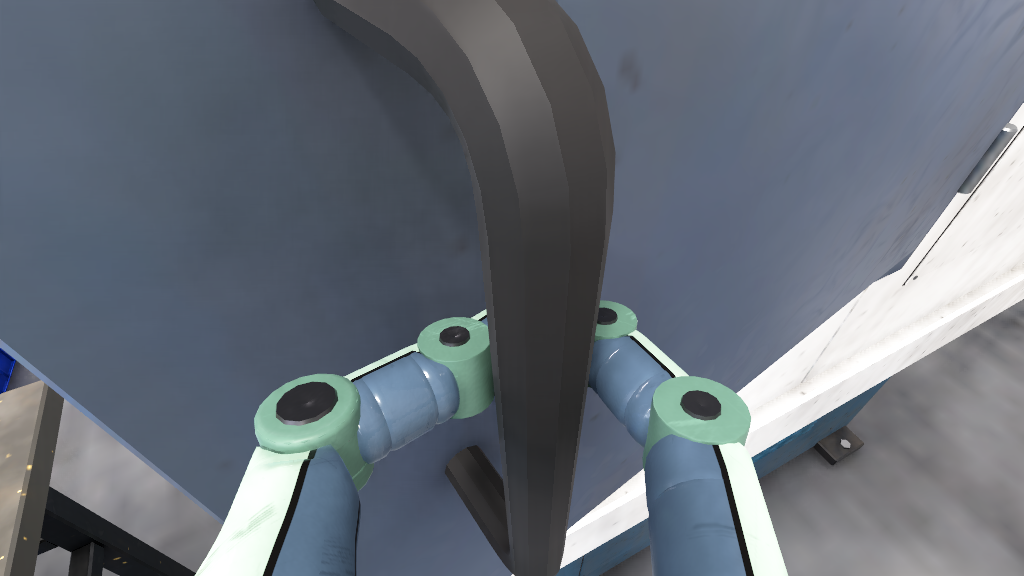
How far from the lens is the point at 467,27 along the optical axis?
39mm

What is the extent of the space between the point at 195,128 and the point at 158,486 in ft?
4.917

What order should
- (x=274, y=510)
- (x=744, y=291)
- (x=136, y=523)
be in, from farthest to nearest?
(x=136, y=523) > (x=744, y=291) > (x=274, y=510)

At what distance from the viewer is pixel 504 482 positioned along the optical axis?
0.314 ft

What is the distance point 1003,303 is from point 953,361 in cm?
69.2

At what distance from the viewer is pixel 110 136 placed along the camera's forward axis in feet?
0.192

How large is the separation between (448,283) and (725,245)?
0.126 m

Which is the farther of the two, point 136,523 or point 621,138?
point 136,523

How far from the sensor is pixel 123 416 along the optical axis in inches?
3.18

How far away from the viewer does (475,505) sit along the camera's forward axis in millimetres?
148

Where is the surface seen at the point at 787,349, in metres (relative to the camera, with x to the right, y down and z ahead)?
(0.215, 0.048, 0.385)

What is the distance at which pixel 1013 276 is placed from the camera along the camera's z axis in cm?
79.4

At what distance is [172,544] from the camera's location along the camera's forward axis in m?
1.112

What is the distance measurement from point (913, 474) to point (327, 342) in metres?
1.528

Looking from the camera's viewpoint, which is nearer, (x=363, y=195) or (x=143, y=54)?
(x=143, y=54)

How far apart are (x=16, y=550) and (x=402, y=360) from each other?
0.659 metres

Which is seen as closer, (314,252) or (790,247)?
(314,252)

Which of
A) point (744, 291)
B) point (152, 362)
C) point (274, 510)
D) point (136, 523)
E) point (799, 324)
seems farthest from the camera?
point (136, 523)

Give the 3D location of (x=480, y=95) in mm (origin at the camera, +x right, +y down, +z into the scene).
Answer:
(-3, -16, 40)

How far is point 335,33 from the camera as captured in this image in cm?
6.6

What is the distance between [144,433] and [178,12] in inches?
2.70

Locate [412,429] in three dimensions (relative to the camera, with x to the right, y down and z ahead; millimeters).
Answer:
(-14, 19, 67)

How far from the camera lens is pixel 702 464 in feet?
0.174
